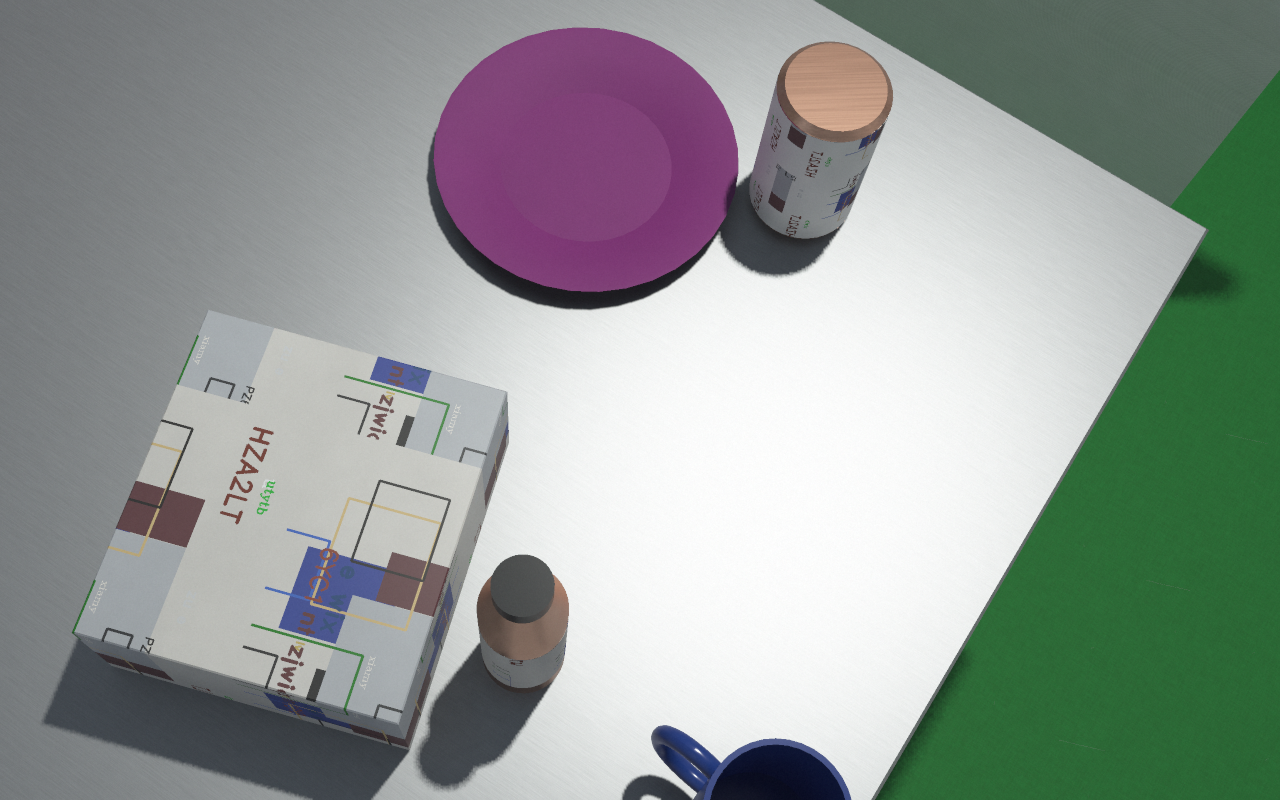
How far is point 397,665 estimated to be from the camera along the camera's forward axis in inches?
29.30

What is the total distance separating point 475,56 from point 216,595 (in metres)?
0.404

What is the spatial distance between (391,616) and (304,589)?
0.151ft

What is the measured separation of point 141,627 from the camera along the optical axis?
29.24 inches

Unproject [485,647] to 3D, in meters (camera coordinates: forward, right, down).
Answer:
(0.760, -0.078, 0.125)

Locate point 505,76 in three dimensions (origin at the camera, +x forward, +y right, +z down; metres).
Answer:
(0.955, -0.085, -0.206)

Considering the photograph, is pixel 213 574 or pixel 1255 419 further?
pixel 1255 419

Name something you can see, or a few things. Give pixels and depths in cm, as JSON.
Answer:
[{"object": "plate", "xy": [586, 159], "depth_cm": 94.6}, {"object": "can", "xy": [819, 138], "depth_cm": 83.1}]

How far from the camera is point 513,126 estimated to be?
0.952 m

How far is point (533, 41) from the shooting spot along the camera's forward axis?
962mm

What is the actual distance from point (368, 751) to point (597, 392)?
243 mm

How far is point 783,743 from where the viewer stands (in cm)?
72.6

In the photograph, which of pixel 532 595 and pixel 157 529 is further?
pixel 157 529

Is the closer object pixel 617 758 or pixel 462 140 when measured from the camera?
pixel 617 758

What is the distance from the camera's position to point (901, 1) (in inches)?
59.63

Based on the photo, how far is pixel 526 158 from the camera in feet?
3.096

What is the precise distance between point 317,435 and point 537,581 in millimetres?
162

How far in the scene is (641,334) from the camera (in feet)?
2.979
